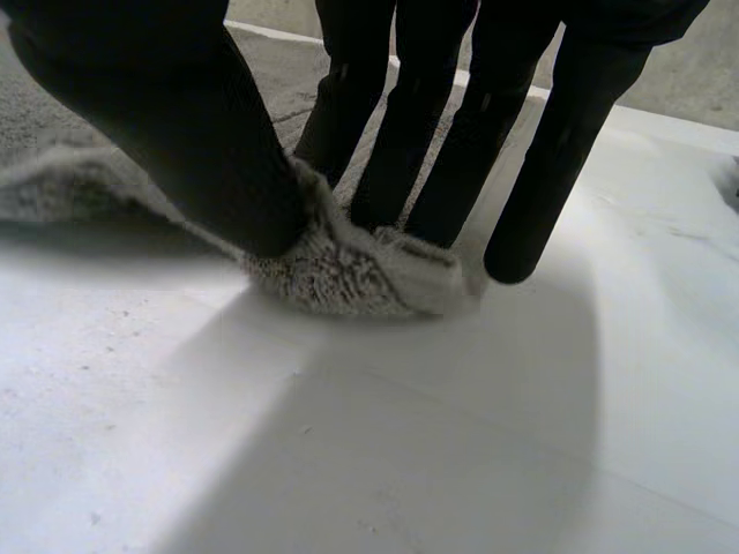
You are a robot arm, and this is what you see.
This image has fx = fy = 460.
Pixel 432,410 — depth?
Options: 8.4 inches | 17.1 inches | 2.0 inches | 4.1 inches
4.1 inches
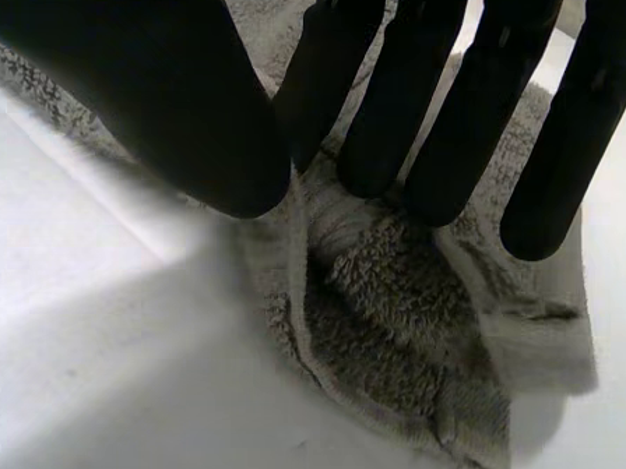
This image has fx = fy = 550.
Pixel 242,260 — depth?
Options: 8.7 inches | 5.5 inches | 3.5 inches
5.5 inches
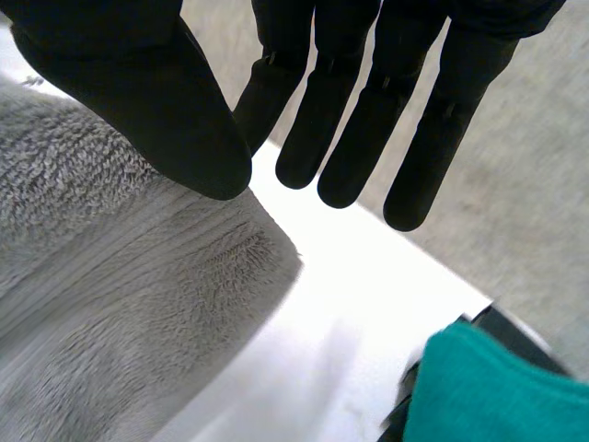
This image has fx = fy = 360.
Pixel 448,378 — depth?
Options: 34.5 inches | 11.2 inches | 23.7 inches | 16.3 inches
11.2 inches
